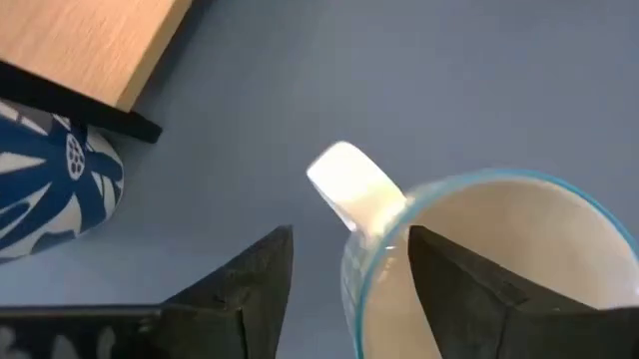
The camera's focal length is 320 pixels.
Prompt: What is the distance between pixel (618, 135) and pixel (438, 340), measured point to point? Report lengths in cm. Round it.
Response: Approximately 20 cm.

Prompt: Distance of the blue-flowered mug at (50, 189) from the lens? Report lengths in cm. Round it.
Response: Depth: 13 cm.

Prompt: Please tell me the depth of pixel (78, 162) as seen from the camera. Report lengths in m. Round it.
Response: It's roughly 0.14 m from the lens.

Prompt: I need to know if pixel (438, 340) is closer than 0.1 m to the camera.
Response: yep

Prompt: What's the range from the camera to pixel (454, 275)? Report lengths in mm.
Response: Around 76 mm.

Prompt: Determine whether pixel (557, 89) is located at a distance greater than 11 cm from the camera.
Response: yep

